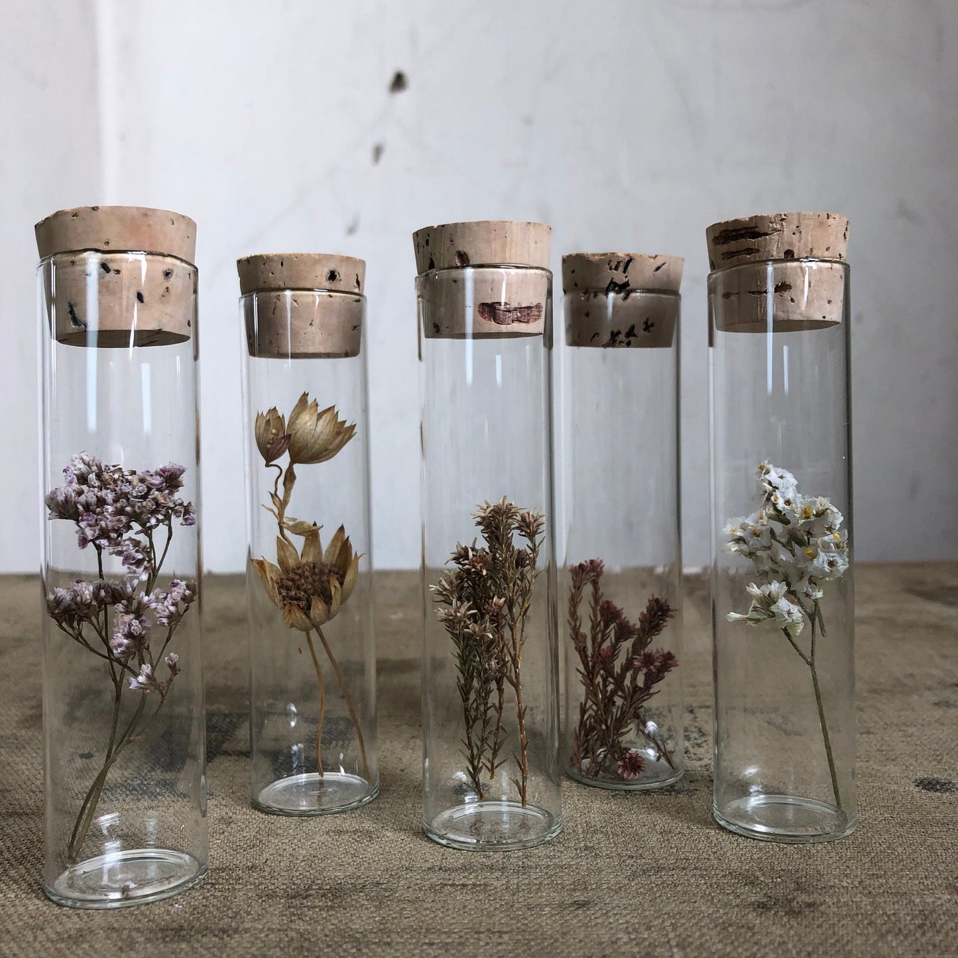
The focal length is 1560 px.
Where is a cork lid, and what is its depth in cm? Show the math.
Location: (117, 231)
Edges: (34, 229), (195, 233)
Size in the image = √((195 - 34)² + (233 - 229)²) = 161 px
Physical size ≈ 3.0 cm
Depth = focal length × physical size / size in the image = 1560 × 3.0 / 161 = 29.1 cm
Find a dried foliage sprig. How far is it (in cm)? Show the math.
Location: (122, 602)
Edges: (73, 863), (126, 469)
Size in the image = √((126 - 73)² + (863 - 469)²) = 398 px
Physical size ≈ 7.5 cm
Depth = focal length × physical size / size in the image = 1560 × 7.5 / 398 = 29.4 cm
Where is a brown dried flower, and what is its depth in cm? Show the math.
Location: (310, 579)
Edges: (277, 606), (351, 545)
Size in the image = √((351 - 277)² + (606 - 545)²) = 96 px
Physical size ≈ 2.1 cm
Depth = focal length × physical size / size in the image = 1560 × 2.1 / 96 = 34.1 cm
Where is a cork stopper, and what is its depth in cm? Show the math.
Location: (118, 275)
Edges: (39, 254), (195, 296)
Size in the image = √((195 - 39)² + (296 - 254)²) = 162 px
Physical size ≈ 3.0 cm
Depth = focal length × physical size / size in the image = 1560 × 3.0 / 162 = 28.9 cm
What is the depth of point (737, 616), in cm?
32.1
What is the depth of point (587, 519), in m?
0.370
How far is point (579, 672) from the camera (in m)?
0.366
